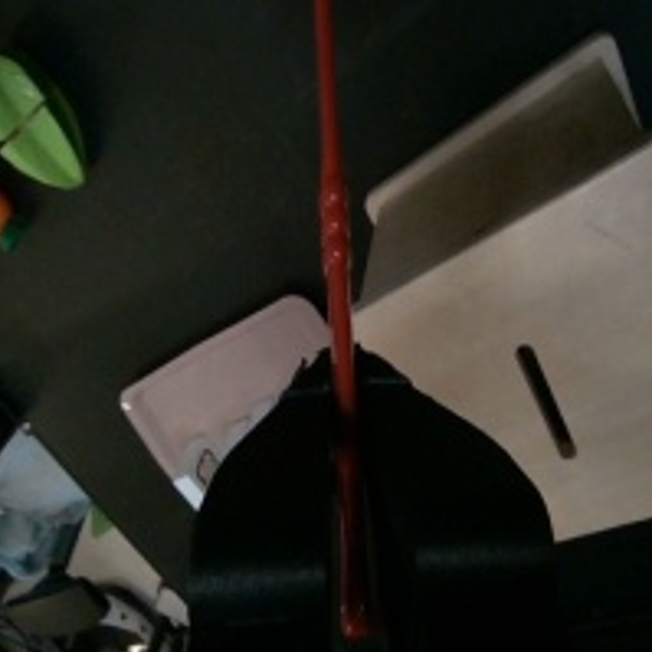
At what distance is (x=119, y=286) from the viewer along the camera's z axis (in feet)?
1.372

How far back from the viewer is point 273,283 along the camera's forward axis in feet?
1.254

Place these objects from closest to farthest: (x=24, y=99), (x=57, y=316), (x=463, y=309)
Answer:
(x=463, y=309) < (x=24, y=99) < (x=57, y=316)

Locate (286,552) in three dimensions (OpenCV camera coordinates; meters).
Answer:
(-0.005, 0.024, 0.072)

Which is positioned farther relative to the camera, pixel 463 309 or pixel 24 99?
pixel 24 99

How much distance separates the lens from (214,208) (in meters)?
0.364

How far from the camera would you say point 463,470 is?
0.083 m

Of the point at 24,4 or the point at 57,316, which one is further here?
the point at 57,316

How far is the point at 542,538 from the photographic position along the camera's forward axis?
73 millimetres

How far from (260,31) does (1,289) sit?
1.018 ft

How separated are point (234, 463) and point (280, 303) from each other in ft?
0.978

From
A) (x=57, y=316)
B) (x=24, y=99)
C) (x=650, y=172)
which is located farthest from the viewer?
(x=57, y=316)

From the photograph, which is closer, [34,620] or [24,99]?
[24,99]

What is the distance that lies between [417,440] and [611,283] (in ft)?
0.469

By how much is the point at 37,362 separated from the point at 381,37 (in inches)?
15.44

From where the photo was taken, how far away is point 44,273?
16.91 inches

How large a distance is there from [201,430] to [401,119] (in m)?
0.280

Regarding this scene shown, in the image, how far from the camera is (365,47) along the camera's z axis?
295 millimetres

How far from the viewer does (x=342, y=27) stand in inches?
11.53

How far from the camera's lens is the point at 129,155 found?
36.0cm

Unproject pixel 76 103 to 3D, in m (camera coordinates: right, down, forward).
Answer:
(-0.173, -0.116, 0.349)

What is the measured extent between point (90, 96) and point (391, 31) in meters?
0.207

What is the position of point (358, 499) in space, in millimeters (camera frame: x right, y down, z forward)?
(7, 26, 106)
